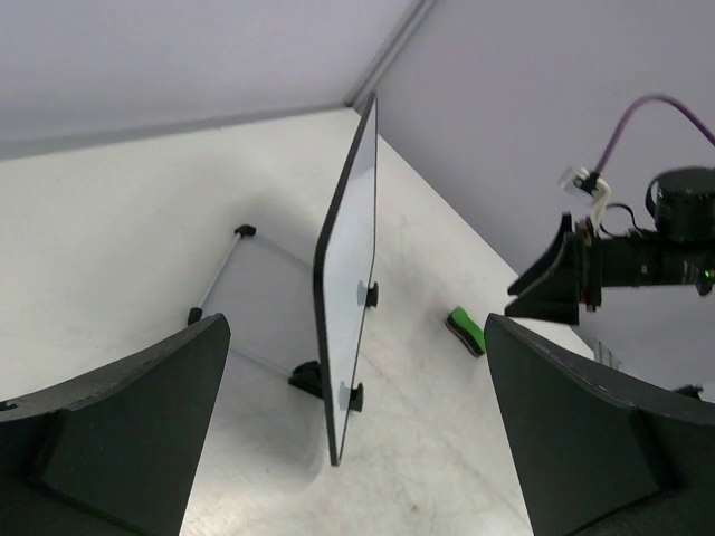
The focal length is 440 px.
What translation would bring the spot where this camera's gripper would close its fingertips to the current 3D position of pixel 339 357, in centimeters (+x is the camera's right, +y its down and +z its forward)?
(-0.5, 3.8, 14.4)

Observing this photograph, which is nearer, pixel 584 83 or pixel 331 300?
pixel 331 300

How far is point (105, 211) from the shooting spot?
38.9 centimetres

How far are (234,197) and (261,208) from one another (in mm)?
36

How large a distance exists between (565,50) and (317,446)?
79.9cm

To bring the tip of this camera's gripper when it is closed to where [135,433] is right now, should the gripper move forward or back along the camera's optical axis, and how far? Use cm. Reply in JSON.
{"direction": "back", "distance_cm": 6.1}

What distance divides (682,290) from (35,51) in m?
1.056

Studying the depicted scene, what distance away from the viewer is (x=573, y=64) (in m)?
0.756

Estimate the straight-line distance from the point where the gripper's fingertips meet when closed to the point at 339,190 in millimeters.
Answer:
128

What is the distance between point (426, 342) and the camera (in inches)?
21.80

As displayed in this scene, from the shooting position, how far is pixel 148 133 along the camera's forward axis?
497mm

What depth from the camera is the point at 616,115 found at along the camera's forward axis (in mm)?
755

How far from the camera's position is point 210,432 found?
12.76 inches

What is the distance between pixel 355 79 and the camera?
2.965 feet

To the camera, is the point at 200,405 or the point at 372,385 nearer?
the point at 200,405

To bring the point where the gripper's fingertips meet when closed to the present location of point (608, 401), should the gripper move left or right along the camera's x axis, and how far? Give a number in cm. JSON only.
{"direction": "right", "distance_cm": 4.8}

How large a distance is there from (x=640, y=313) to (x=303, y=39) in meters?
0.839

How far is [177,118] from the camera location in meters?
0.559

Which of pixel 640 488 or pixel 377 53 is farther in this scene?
pixel 377 53

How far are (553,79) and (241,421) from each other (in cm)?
80.5

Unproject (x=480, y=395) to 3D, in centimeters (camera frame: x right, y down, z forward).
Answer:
(17.3, 15.5, 55.2)

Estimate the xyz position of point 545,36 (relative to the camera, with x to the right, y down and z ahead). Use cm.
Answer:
(36.3, -44.0, 76.0)

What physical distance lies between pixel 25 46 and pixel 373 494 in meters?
0.480

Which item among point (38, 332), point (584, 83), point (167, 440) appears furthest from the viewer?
point (584, 83)

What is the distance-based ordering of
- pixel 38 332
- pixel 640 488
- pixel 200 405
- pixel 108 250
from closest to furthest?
pixel 640 488
pixel 200 405
pixel 38 332
pixel 108 250

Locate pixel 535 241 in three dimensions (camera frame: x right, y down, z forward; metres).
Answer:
(0.403, -0.075, 0.907)

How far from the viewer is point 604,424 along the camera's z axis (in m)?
0.074
